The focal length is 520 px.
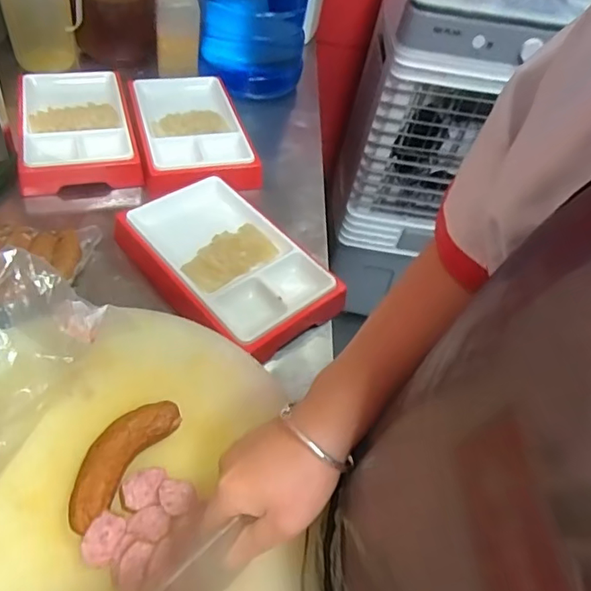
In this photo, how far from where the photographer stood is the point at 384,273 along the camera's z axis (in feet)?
4.986

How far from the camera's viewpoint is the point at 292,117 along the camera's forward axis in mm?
1058

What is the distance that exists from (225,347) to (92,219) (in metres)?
0.344

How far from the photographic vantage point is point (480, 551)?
0.753 feet

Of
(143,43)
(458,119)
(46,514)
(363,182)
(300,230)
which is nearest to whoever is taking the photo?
(46,514)

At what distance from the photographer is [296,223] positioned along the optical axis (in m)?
0.820

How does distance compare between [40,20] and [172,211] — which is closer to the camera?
[172,211]

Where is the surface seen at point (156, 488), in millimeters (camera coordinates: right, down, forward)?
(-126, 172, 474)

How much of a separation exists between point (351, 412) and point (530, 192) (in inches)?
7.07

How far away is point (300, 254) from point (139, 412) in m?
0.328

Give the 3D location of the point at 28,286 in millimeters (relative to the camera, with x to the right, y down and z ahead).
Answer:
(-281, -9, 524)

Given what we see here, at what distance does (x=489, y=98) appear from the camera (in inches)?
42.28

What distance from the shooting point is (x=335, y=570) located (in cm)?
36.1

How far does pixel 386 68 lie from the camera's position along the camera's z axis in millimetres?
1063

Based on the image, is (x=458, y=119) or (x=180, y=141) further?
(x=458, y=119)

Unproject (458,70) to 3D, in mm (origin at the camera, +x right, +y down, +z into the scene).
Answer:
(316, -442, 1023)

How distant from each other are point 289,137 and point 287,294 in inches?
19.52

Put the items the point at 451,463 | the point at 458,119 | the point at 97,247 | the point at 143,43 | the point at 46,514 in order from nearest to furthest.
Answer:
the point at 451,463, the point at 46,514, the point at 97,247, the point at 143,43, the point at 458,119

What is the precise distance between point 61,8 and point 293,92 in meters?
0.459

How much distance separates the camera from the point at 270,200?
2.810ft

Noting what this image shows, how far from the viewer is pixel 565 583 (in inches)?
7.44

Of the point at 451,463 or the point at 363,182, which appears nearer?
the point at 451,463

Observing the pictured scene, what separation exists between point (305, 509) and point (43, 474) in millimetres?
255
